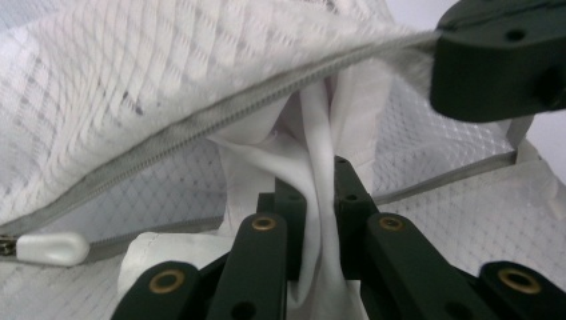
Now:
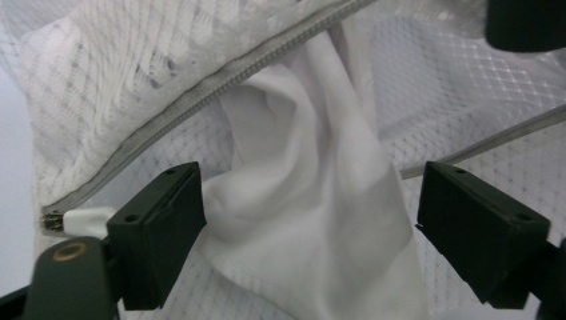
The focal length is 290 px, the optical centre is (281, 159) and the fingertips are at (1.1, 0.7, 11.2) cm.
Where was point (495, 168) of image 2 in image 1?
[439, 206]
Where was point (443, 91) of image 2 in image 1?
[404, 126]
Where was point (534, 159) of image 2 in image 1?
[470, 201]
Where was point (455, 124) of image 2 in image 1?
[410, 160]
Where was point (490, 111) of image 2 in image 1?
[441, 150]
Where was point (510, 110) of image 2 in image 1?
[458, 150]
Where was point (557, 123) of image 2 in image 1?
[490, 171]
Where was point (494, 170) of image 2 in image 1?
[438, 207]
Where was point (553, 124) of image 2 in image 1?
[486, 171]
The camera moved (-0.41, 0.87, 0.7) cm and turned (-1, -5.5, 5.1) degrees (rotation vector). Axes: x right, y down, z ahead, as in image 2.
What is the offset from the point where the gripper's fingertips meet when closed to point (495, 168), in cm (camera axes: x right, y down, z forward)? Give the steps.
Match in image 1: (439, 206)
Lens distortion: small, but there's too little parallax to triangulate reliably
Depth ≈ 15.7 cm
Right of the camera = (x - centre x) · depth / focal length = (495 - 281) · 15.7 / 290 = 11.6 cm
Down from the camera = (y - centre y) · depth / focal length = (168 - 159) · 15.7 / 290 = 0.5 cm
From the fingertips = (right, down, depth) - fingertips = (11.6, 0.5, 15.7) - (1.1, 0.7, 11.2) = (10.5, -0.2, 4.5) cm
Would closing now pinch that exact spot? no
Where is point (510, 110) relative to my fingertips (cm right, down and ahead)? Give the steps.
Match in image 1: (458, 150)
Lens distortion: small, but there's too little parallax to triangulate reliably
Depth ≈ 19.0 cm
Right of the camera ≈ 15.2 cm
Down from the camera ≈ -3.3 cm
From the fingertips = (right, down, depth) - fingertips = (15.2, -3.3, 19.0) - (1.1, 0.7, 11.2) = (14.1, -4.0, 7.8) cm
Would closing now pinch that exact spot? no
